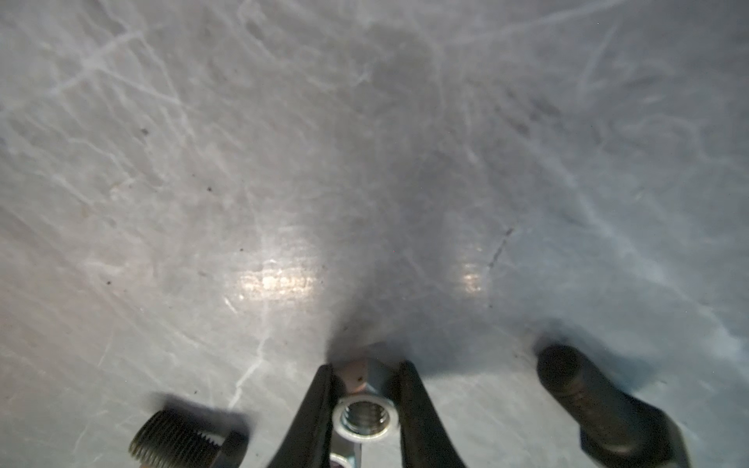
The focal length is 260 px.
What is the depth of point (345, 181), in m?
0.07
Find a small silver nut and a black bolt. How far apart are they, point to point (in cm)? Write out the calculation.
Small silver nut: pixel (365, 412), depth ≈ 9.2 cm
Black bolt: pixel (612, 420), depth ≈ 7.8 cm
Difference across the image ≈ 7.4 cm
Depth difference = 9.2 − 7.8 = 1.4 cm
Distance = √(difference across the image² + depth difference²) = √(7.4² + 1.4²) = 7.5 cm
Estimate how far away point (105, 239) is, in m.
0.09
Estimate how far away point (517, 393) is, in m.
0.10
